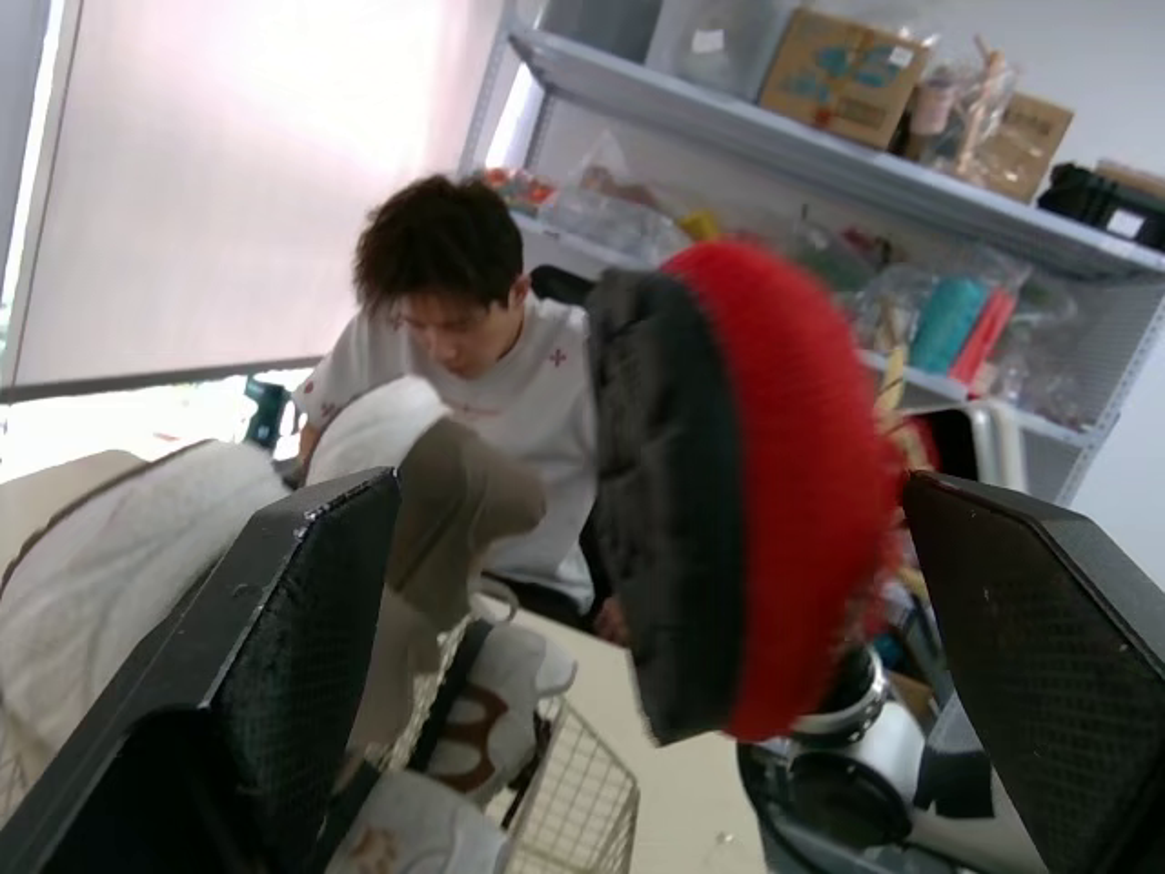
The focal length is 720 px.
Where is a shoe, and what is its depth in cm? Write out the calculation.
Location: (486, 745)
Endpoints: (460, 694), (534, 734)
Size in pixels = √((534 - 460)² + (734 - 694)²) = 84 px
True size ≈ 4.6 cm
Depth = focal length × true size / size in pixels = 720 × 4.6 / 84 = 39.4 cm
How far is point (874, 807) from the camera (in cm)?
30.1
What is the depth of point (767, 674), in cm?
9.9
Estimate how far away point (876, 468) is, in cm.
9.5
